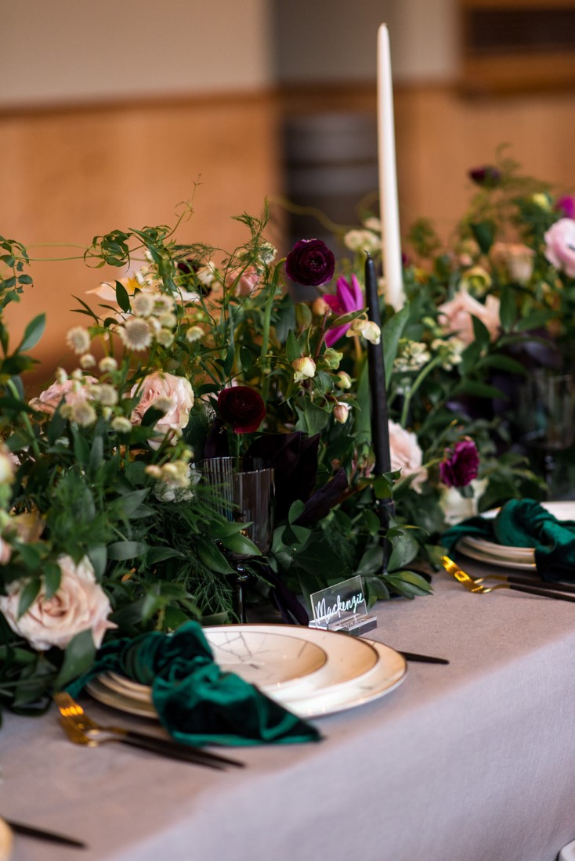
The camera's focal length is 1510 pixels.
Find the depth of the gold fork at pixel (x=128, y=737).
(A) 0.64 m
(B) 0.35 m
(C) 1.16 m
(D) 2.10 m
(C)

Say whether the tall candlestick at pixel (x=378, y=406) is located less than 2 m from the camera that shot this.
(A) No
(B) Yes
(B)

If you stretched a string from the gold fork at pixel (x=128, y=737) straight to the tall candlestick at pixel (x=378, y=406), how long would it be?
(A) 0.31 m
(B) 0.20 m
(C) 0.48 m
(C)

What's the depth to the white taper candle at pixel (x=388, y=174)?
(A) 4.62 m
(B) 2.74 m
(C) 1.62 m
(D) 0.96 m
(C)

Give me the depth of the white charger plate at pixel (x=309, y=700).
(A) 0.64 m
(B) 2.19 m
(C) 1.18 m
(D) 0.34 m
(C)

Kindly provide the distance between the white taper candle at pixel (x=388, y=174) and the emerald napkin knot at pixel (x=198, y=690).
(A) 1.50 m
(B) 0.69 m
(B)

please estimate depth for pixel (x=410, y=373)
(A) 3.75 m
(B) 2.57 m
(C) 1.76 m
(D) 5.48 m
(C)

From where the camera sits, does pixel (x=336, y=614) lie nearer than the emerald napkin knot at pixel (x=198, y=690)?
(A) No
(B) Yes
(A)

